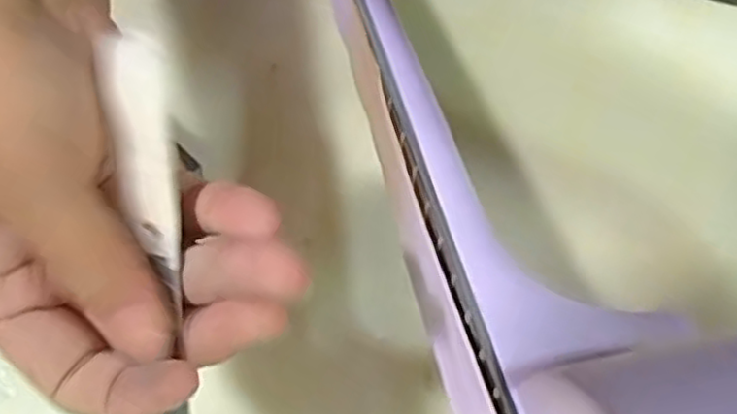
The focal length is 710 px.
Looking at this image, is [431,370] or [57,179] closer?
[57,179]

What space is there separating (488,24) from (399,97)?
12.4cm

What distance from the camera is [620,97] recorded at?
1.091 ft

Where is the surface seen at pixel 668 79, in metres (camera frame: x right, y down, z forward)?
(0.133, -0.059, 0.337)

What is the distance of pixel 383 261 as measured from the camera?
285mm

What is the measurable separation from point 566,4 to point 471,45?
0.169 ft

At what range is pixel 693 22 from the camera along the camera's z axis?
344 millimetres

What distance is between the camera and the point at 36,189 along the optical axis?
6.26 inches

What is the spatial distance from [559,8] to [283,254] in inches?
9.57

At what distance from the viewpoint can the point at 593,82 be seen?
1.093 feet

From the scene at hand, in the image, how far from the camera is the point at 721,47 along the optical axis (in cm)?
34.3

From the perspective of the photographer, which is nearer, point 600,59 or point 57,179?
point 57,179

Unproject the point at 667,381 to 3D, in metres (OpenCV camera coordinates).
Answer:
(0.058, 0.034, 0.154)

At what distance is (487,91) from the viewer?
32.7cm

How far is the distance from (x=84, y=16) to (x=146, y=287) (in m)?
0.081

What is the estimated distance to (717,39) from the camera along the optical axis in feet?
1.128

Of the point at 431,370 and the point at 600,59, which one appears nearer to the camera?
the point at 431,370

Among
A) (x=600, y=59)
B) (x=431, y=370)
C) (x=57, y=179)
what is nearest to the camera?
(x=57, y=179)

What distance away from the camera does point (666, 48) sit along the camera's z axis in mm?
340

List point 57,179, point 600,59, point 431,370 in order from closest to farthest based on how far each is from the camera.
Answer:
point 57,179
point 431,370
point 600,59

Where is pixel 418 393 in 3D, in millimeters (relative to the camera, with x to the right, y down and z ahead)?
(17, 66, 266)

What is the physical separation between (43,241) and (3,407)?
11.8 cm

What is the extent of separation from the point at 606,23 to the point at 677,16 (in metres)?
0.033
